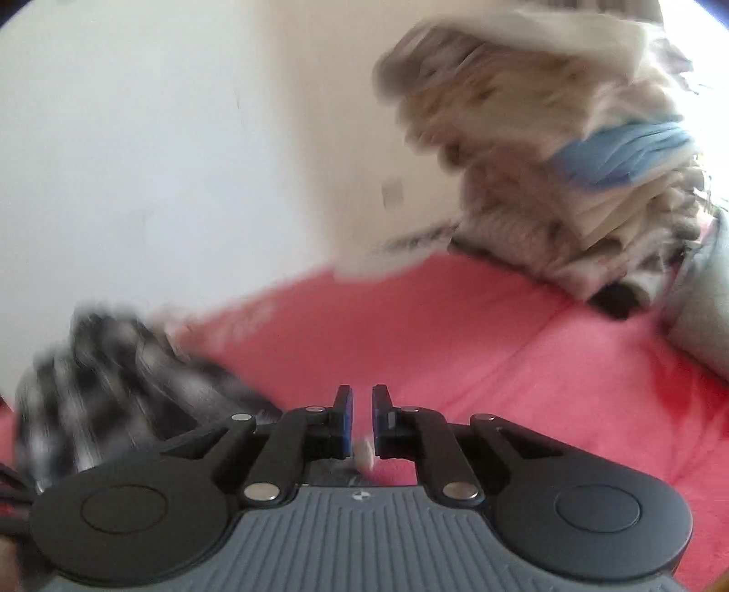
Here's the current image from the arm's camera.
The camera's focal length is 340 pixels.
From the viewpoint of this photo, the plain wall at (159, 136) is 69.8 centimetres away.
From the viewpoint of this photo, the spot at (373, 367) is 19.6 centimetres away.
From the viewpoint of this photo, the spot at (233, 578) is 3.4 centimetres away.
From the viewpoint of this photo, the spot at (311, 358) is 21.2 centimetres away.
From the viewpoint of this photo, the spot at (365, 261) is 31.8 centimetres away.
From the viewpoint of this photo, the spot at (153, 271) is 85.9 centimetres away.
